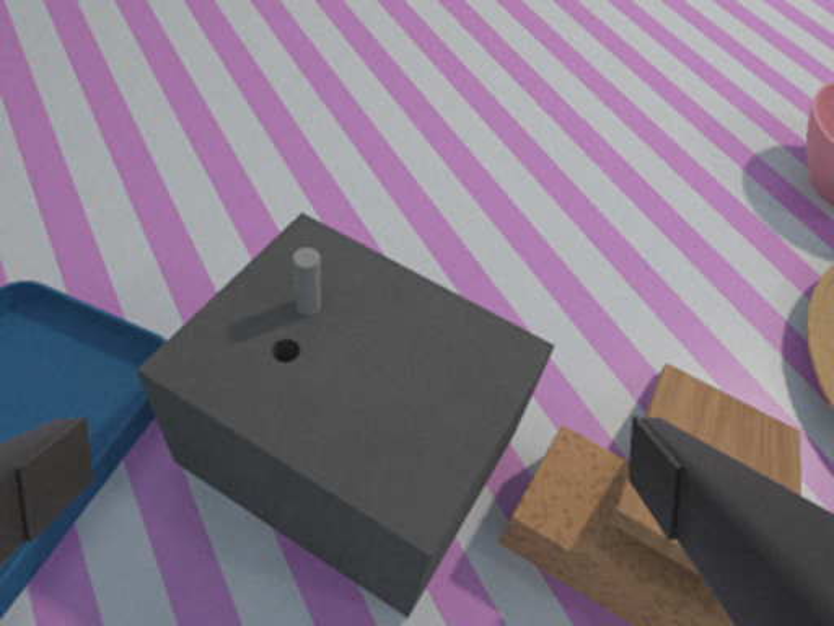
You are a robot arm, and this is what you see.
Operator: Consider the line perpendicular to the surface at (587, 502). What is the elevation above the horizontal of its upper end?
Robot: 90°
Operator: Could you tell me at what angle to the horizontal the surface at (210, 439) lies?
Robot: 90°
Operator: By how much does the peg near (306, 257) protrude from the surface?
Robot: 1 inch
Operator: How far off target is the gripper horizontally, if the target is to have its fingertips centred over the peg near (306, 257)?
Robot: 4 inches
